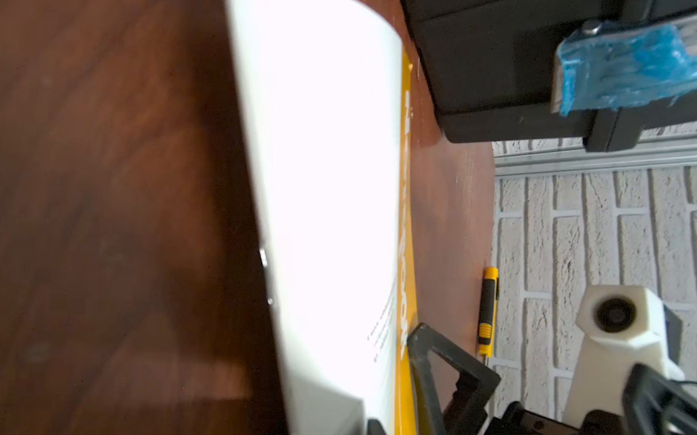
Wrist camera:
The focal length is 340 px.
Where along the depth axis is point [146, 346], counting from the camera? Measure in centimetres. Answer in a sentence. It's roughly 6.0 centimetres from the lens.
What's the length of the vector from point [146, 346] to point [659, 82]? Measure in centimetres. Answer in a sentence. That's roughly 22.0 centimetres.
Order point [659, 82] and point [514, 409] by distance to the camera: which is closest? Answer in a sentence. Point [659, 82] sits closer.
Of point [315, 100] and point [426, 384], which lies nearer to the camera? Answer in a sentence. It's point [315, 100].
